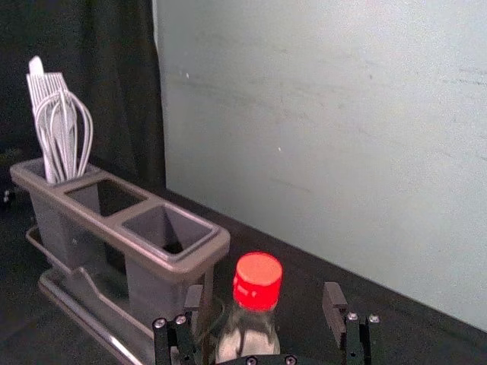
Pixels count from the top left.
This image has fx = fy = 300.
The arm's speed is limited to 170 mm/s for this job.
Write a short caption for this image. A gripper approaches a red-topped bottle beside a utensil holder with a whisk in it.
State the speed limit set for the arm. The arm's speed limit is 170 mm/s.
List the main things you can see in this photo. Utensil holder, whisk, bottle, gripper fingers, pale panel, dark curtain
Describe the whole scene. A grey-brown holder with several compartments stands on a dark surface, with a whisk and other pale utensils in its far compartment. A clear bottle with a red top is at the bottom of the view, near the dark fingers of a gripper. Behind them are a pale grey panel and a dark curtain.
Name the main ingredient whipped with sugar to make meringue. Egg whites
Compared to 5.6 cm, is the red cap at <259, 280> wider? nope
